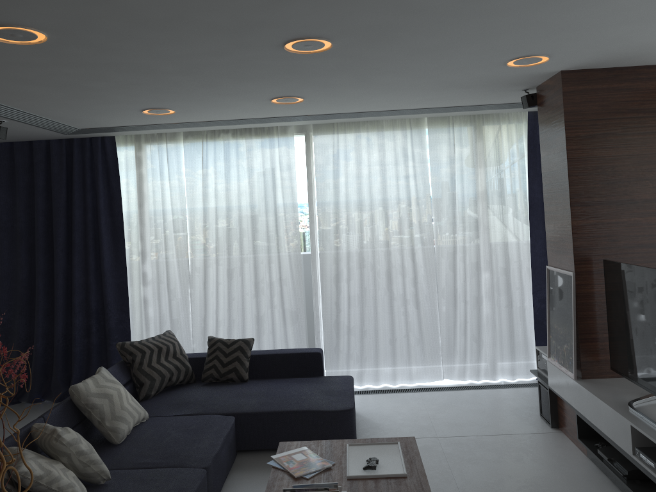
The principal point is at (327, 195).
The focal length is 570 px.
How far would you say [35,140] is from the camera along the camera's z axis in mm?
5563

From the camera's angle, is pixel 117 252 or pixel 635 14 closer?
pixel 635 14

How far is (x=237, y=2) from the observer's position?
229 centimetres

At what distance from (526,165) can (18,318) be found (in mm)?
5151

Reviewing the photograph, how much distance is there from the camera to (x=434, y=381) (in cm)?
541

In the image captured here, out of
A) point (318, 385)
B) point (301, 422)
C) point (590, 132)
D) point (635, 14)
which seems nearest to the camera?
point (635, 14)

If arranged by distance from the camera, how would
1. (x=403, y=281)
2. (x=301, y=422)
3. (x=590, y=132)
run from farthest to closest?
(x=403, y=281) > (x=301, y=422) > (x=590, y=132)

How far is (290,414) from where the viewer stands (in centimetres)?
401

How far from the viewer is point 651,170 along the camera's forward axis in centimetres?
374

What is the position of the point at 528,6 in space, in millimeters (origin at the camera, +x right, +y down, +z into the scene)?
(893, -842, 2516)

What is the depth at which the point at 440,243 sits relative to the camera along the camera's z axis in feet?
17.8

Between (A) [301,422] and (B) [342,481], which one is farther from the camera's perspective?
(A) [301,422]

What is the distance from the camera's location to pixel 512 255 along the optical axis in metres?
5.45

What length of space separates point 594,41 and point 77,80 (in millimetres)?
2984

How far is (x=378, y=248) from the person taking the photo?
5497mm

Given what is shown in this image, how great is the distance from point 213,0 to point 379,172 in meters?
3.40

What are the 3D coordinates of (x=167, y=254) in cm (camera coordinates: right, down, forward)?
(-157, 58, 554)

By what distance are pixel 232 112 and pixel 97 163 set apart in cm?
176

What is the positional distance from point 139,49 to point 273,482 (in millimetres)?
2282

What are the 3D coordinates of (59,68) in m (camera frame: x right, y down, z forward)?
(-1.47, -0.70, 3.10)

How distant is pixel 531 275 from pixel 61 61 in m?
4.38

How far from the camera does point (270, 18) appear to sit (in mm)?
2493

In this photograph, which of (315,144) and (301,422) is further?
(315,144)
